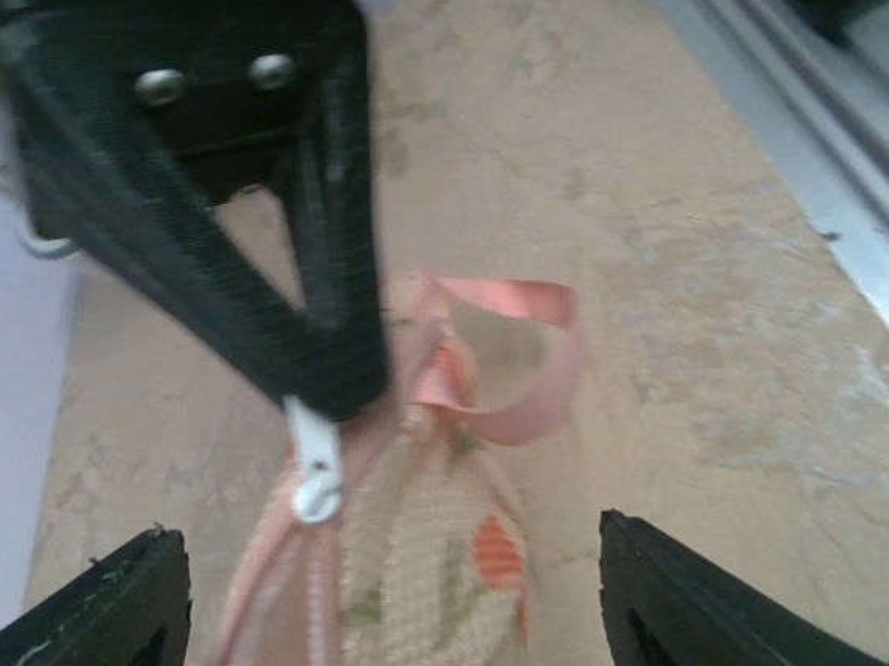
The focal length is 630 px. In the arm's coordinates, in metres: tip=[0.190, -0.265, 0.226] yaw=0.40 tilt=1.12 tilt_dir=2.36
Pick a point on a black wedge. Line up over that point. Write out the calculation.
Black wedge: at (324, 356)
Where the gripper would land: (739, 647)
Offset right in the image ~ -0.008 m
Offset up in the image ~ 0.035 m
Image right, in the arm's axes = (cos(yaw), sin(yaw)) = (cos(0.40), sin(0.40)) = (0.921, 0.389)
Image up, in the arm's axes = (-sin(yaw), cos(yaw)) = (-0.389, 0.921)
Move = offset right * image right + offset up * image up = -0.008 * (0.921, 0.389) + 0.035 * (-0.389, 0.921) = (-0.021, 0.029) m
Target = tip + move = (0.190, -0.265) + (-0.021, 0.029) = (0.169, -0.236) m
Distance to move = sqrt((-0.021)**2 + 0.029**2) = 0.036 m
Lined up before the move (within 0.02 m)? 0.036 >= 0.02, so no
